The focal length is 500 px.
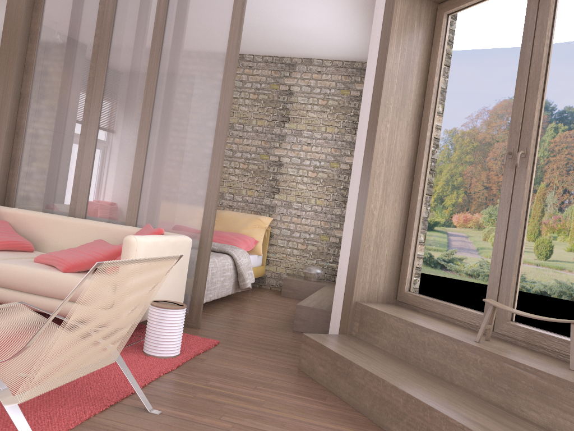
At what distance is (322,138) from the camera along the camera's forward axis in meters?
6.80

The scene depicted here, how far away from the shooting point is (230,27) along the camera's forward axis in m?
4.13

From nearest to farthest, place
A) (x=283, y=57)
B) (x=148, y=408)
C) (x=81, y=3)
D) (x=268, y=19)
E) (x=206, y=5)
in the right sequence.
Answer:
(x=148, y=408)
(x=206, y=5)
(x=81, y=3)
(x=268, y=19)
(x=283, y=57)

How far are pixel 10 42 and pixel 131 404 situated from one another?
3.80 m

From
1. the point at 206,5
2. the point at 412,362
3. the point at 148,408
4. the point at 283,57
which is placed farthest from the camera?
the point at 283,57

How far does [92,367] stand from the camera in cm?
217

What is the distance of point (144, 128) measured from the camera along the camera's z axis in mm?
4270

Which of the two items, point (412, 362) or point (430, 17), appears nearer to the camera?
point (412, 362)

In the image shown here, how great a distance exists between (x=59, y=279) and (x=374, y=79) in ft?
8.48

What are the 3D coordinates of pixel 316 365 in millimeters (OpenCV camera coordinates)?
(188, 960, 3183)

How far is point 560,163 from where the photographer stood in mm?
2702

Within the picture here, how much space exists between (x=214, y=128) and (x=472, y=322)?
2470 millimetres

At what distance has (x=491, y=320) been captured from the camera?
108 inches

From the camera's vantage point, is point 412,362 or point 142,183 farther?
point 142,183

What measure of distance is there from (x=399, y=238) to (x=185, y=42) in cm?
242

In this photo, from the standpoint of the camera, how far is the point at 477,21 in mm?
3370

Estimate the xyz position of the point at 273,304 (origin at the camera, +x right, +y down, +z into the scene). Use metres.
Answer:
(-0.15, 1.02, 5.72)

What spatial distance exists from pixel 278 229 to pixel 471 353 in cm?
445

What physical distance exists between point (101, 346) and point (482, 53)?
2900mm

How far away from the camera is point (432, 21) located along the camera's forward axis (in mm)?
3728

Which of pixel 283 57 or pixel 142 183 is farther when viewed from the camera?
pixel 283 57

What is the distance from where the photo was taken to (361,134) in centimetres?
379

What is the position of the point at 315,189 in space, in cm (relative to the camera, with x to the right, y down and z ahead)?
(39, -35, 680)
